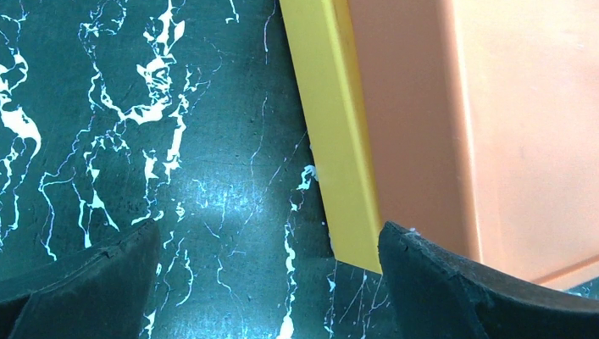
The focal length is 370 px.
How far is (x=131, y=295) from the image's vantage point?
0.376 ft

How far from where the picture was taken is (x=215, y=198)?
0.27 metres

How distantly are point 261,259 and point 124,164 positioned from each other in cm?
12.2

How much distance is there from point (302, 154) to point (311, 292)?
111mm

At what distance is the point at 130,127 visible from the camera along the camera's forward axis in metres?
0.25

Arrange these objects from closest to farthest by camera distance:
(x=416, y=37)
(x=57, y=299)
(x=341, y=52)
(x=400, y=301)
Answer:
(x=57, y=299) → (x=400, y=301) → (x=416, y=37) → (x=341, y=52)

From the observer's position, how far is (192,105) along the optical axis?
27.1cm

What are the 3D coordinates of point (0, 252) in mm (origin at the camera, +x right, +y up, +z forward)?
(-193, -54, 218)

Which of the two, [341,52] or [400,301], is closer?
[400,301]

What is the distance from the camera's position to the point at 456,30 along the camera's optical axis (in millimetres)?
159

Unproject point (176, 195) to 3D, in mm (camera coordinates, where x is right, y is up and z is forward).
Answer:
(-90, -19, 261)

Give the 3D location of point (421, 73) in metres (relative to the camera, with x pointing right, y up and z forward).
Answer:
(0.055, 0.043, 0.171)

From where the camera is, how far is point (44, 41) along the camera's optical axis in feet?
0.78

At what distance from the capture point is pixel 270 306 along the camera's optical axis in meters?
0.28

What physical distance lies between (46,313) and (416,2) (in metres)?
0.17

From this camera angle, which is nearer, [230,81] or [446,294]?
[446,294]

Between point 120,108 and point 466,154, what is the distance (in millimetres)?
221

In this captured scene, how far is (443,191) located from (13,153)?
0.854 feet

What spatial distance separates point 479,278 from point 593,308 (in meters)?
0.03

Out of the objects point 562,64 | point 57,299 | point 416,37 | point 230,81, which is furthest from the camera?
point 230,81

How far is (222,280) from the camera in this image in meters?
0.27

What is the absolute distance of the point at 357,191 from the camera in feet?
0.80

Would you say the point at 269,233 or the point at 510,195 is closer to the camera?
the point at 510,195
